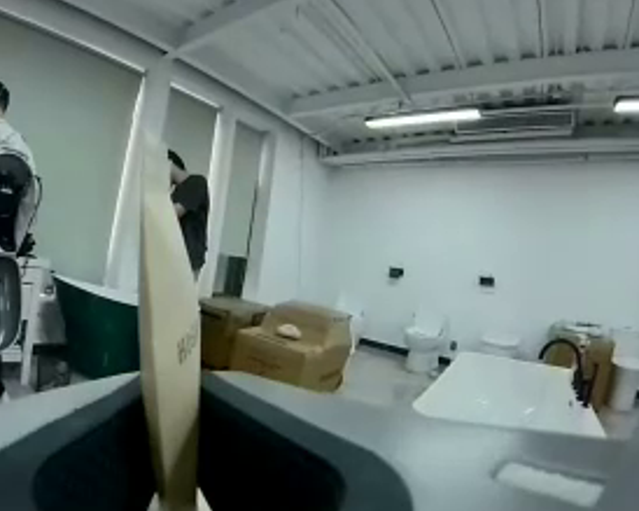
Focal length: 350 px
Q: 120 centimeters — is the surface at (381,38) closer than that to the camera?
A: no
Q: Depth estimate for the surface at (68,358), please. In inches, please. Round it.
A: 80 inches
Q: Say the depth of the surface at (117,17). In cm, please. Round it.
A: 206 centimeters
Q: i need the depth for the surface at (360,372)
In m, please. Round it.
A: 3.78 meters
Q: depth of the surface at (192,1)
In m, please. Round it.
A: 2.23 meters
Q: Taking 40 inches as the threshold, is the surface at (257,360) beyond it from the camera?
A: yes
